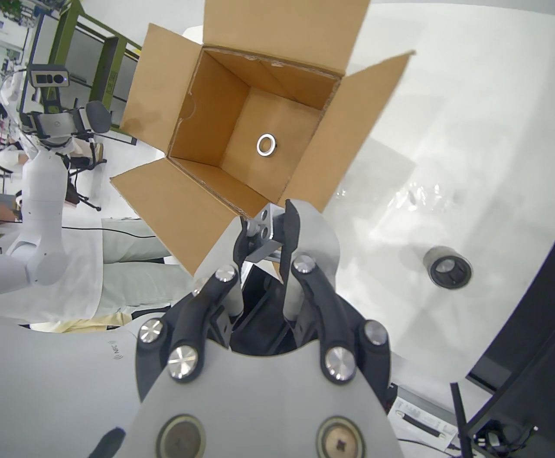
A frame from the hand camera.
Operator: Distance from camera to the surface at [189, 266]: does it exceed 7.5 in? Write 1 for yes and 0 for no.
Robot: 1
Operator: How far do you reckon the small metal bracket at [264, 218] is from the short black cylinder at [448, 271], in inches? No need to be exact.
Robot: Roughly 12 in.
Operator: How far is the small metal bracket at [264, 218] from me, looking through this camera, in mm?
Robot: It's 123 mm away.
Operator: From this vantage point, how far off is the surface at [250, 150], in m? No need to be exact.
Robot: Close to 0.52 m.
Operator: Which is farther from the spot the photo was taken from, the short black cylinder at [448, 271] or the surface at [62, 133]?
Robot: The surface at [62, 133] is further away.
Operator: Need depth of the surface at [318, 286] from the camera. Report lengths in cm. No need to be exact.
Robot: I'd estimate 7 cm.
